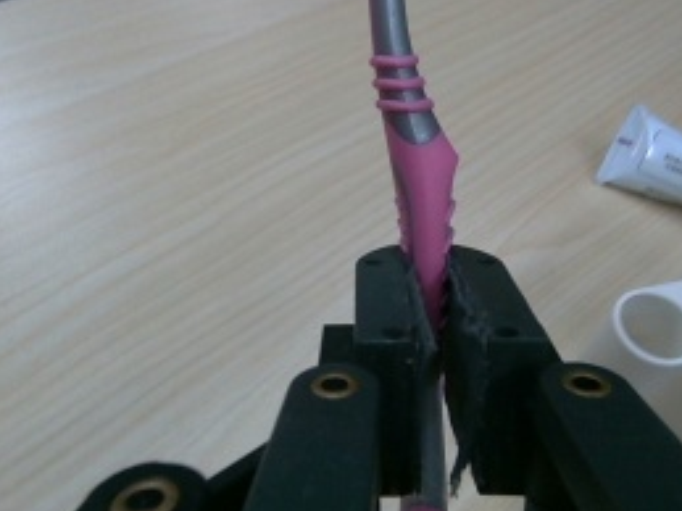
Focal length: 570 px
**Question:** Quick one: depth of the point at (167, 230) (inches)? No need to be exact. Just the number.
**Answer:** 11

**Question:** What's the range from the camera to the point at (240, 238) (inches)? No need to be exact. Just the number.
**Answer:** 11

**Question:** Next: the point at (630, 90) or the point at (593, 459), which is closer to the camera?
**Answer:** point at (593, 459)

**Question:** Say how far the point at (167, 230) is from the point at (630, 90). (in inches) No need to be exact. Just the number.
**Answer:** 12

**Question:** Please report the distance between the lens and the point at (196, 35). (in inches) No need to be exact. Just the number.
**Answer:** 15

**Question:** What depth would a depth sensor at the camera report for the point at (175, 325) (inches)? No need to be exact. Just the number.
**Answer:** 10

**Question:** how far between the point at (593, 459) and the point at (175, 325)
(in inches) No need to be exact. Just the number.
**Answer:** 8

